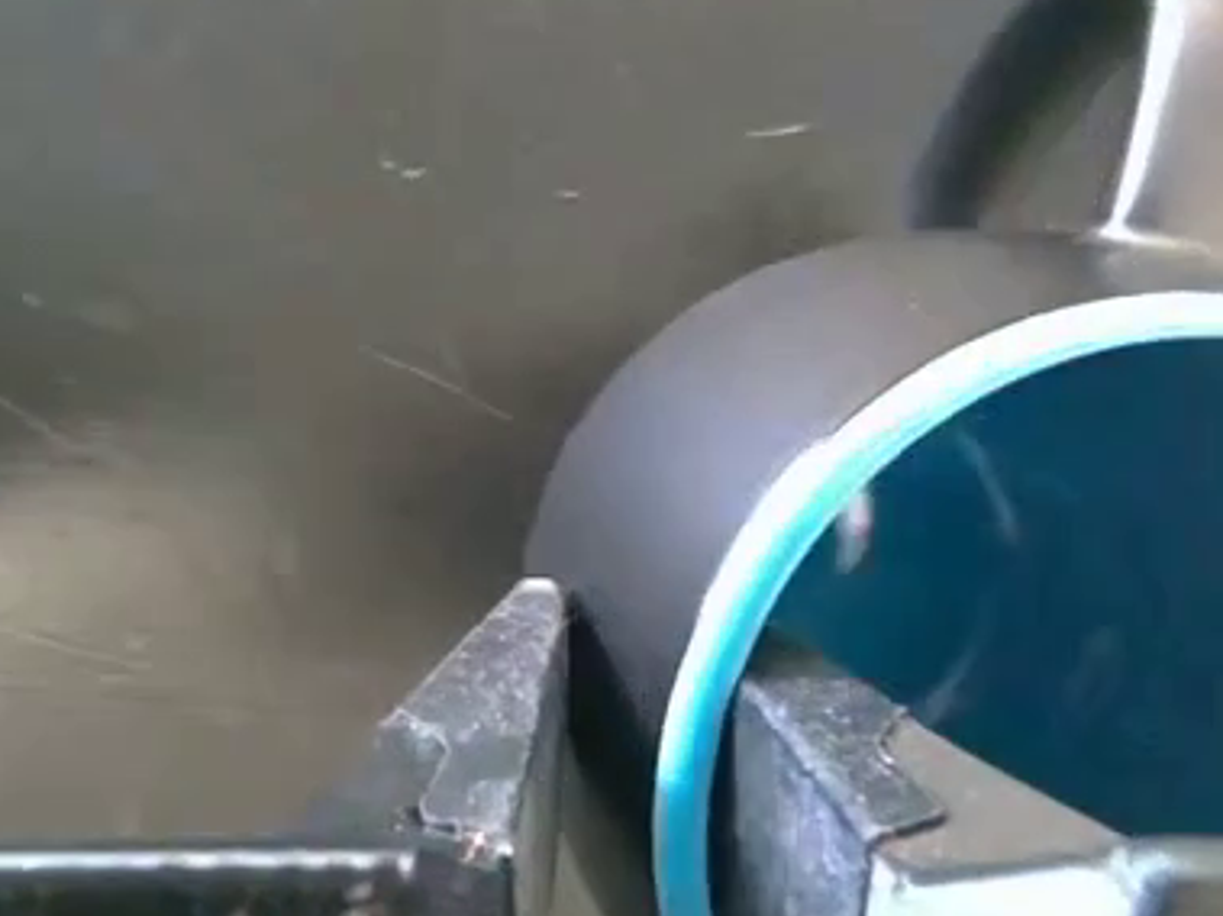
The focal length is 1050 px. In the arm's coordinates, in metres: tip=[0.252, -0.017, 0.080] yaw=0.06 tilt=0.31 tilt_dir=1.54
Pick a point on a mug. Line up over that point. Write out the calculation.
Mug: pixel (1047, 466)
Going straight down, the gripper lands at: (618, 623)
Gap right in the picture: about 0.056 m
Gap up in the picture: about 0.016 m
Picture right, in the arm's axes = (cos(yaw), sin(yaw)) = (cos(0.06), sin(0.06)) = (0.998, 0.060)
Picture up, in the arm's axes = (-sin(yaw), cos(yaw)) = (-0.060, 0.998)
Move = gap right * picture right + gap up * picture up = 0.056 * (0.998, 0.060) + 0.016 * (-0.060, 0.998) = (0.055, 0.019) m
Target = tip + move = (0.252, -0.017) + (0.055, 0.019) = (0.307, 0.002) m
Length of the move = sqrt(0.055^2 + 0.019^2) = 0.058 m
Lined up already (within 0.02 m)? 0.058 >= 0.02, so no
